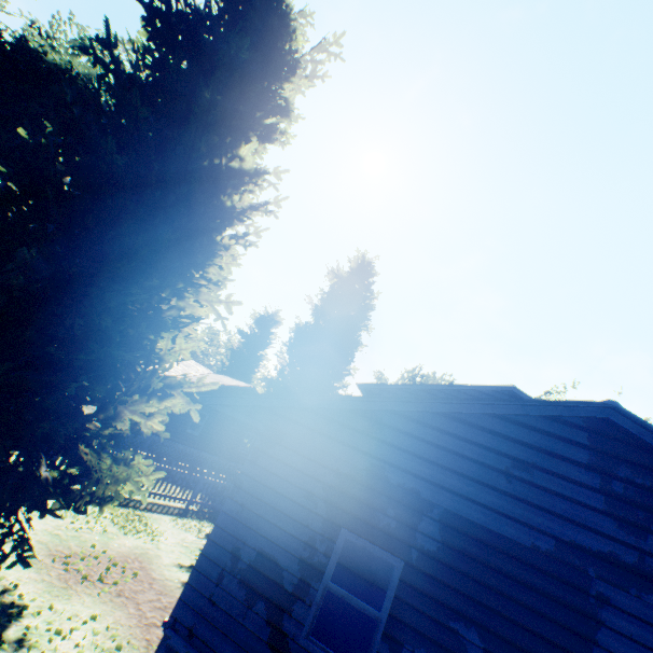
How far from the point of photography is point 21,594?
622cm

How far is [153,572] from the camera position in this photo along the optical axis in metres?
8.92

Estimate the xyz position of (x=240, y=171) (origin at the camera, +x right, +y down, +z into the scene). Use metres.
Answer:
(-2.04, -3.68, 8.25)

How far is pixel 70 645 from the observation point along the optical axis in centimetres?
570

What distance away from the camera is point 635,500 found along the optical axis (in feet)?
15.7

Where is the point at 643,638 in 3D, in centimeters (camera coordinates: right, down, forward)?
(390, 383, 418)

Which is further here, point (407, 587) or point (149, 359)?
point (149, 359)

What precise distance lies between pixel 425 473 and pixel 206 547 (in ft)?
12.9

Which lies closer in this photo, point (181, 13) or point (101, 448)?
point (101, 448)

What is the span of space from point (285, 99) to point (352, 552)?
1598 cm

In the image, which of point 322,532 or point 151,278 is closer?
point 322,532

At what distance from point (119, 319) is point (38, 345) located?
2.01 m

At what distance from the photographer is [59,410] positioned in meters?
4.81

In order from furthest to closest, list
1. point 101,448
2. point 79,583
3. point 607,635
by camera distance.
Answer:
point 79,583
point 101,448
point 607,635

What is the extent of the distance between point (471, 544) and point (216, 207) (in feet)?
24.2

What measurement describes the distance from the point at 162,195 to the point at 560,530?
29.2 feet

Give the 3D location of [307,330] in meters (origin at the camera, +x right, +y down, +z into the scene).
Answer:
(-1.82, 0.40, 33.64)

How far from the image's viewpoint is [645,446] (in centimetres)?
495

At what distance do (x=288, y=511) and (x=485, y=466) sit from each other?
332 centimetres

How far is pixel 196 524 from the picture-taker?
44.0 ft

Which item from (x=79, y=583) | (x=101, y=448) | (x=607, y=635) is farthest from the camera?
(x=79, y=583)

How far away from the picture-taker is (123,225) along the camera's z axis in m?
6.88

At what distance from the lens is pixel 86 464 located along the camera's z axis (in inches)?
268
